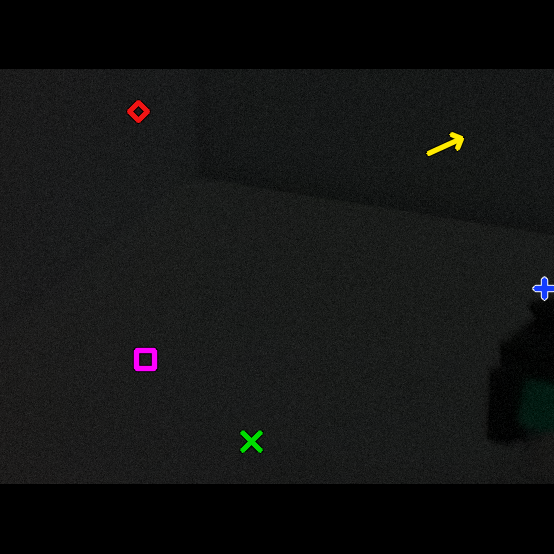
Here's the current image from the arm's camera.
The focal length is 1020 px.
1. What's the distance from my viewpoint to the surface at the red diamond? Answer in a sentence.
It's about 72.9 cm away.
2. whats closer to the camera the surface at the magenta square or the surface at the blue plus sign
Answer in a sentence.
The surface at the magenta square is closer to the camera.
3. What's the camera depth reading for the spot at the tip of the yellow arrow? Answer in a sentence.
The camera is 78.0 cm from the spot at the tip of the yellow arrow.
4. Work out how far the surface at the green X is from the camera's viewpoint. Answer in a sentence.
It's 54.3 cm away.
